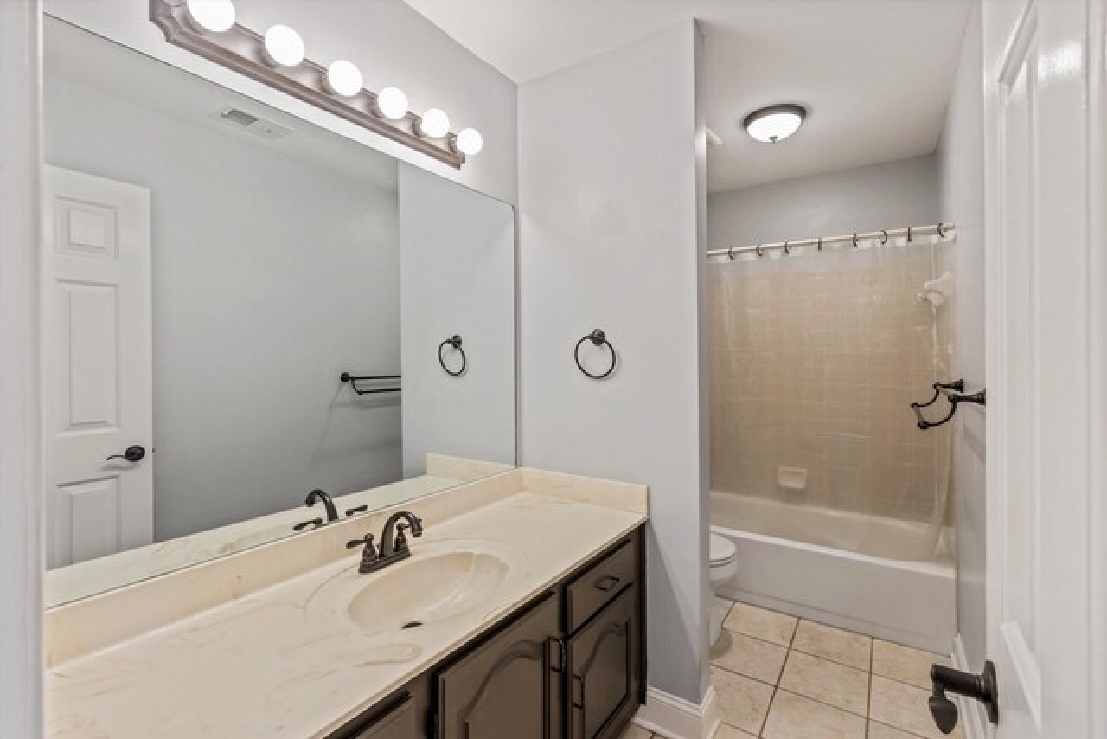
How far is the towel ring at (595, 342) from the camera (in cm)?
189.8
